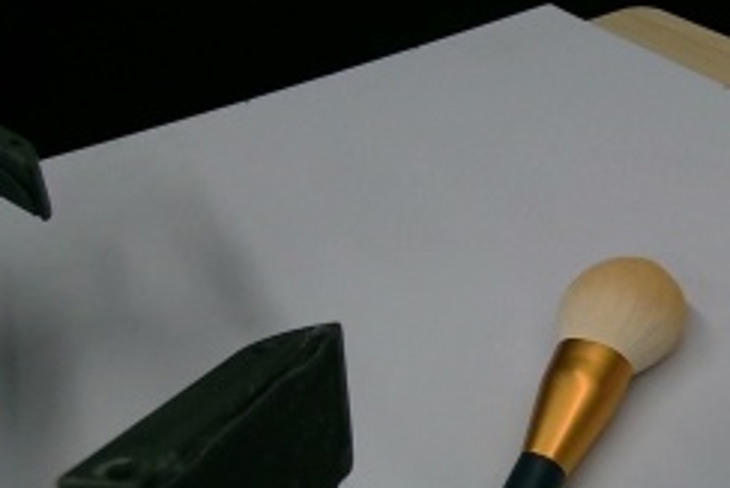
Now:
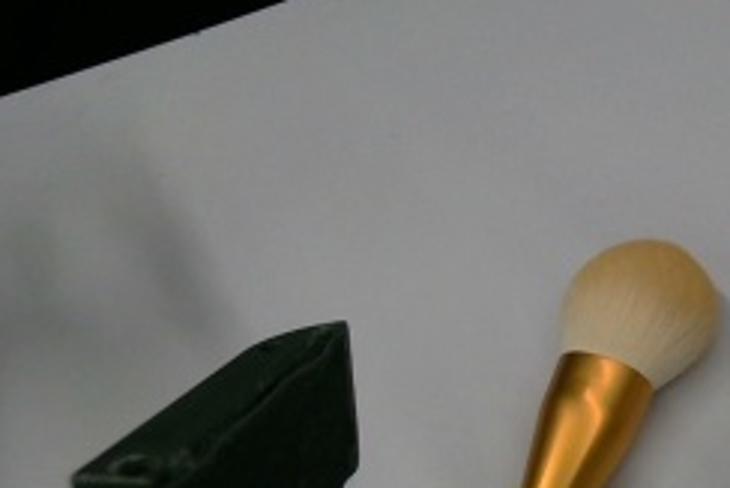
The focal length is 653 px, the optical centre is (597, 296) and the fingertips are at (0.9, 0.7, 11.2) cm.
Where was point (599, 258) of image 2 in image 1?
[590, 270]
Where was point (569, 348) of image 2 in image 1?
[565, 337]
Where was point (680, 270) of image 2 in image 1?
[655, 278]
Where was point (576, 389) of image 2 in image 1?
[570, 365]
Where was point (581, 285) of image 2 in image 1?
[575, 290]
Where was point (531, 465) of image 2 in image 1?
[533, 421]
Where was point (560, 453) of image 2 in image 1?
[557, 412]
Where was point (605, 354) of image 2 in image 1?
[594, 340]
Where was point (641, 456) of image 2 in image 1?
[623, 427]
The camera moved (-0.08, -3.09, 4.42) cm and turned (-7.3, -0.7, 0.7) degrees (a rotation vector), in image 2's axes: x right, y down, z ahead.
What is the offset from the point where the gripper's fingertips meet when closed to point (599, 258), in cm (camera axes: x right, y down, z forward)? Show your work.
In image 1: (590, 270)
Lens distortion: small
Without the rotation = (590, 270) rotated by (7.3, 0.7, -0.7) degrees = (597, 186)
Shift in y = 186 − 258 = -72 px
Pixels from centre = 186 − 296 = -110 px
Depth = (focal length × move down − pixels from centre × move ahead) ÷ shift = (653 × (-3.09) − (-110) × 4.42) ÷ (-72) = (-2017.77 − (-486.2)) ÷ (-72) = -1531.57 ÷ (-72) = 21.3 cm
Right of the camera = (x − centre x) × depth ÷ focal length = (599 − 597) × 21.3 ÷ 653 = 0.1 cm
Down from the camera = (y − centre y) × depth ÷ focal length = (258 − 296) × 21.3 ÷ 653 = -1.2 cm
Offset = (right, down, depth) − fingertips = (0.1, -1.2, 21.3) − (0.9, 0.7, 11.2) = (-0.8, -1.9, 10.1) cm
Between the fingers? no
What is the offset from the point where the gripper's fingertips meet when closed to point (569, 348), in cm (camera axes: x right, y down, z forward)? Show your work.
In image 1: (565, 337)
Lens distortion: small
Without the rotation = (565, 337) rotated by (7.3, 0.7, -0.7) degrees = (573, 254)
Shift in y = 254 − 348 = -94 px
Pixels from centre = 254 − 296 = -42 px
Depth = (focal length × move down − pixels from centre × move ahead) ÷ shift = (653 × (-3.09) − (-42) × 4.42) ÷ (-94) = (-2017.77 − (-185.64)) ÷ (-94) = -1832.13 ÷ (-94) = 19.5 cm
Right of the camera = (x − centre x) × depth ÷ focal length = (569 − 597) × 19.5 ÷ 653 = -0.8 cm
Down from the camera = (y − centre y) × depth ÷ focal length = (348 − 296) × 19.5 ÷ 653 = 1.6 cm
Offset = (right, down, depth) − fingertips = (-0.8, 1.6, 19.5) − (0.9, 0.7, 11.2) = (-1.7, 0.9, 8.3) cm
Between the fingers? no
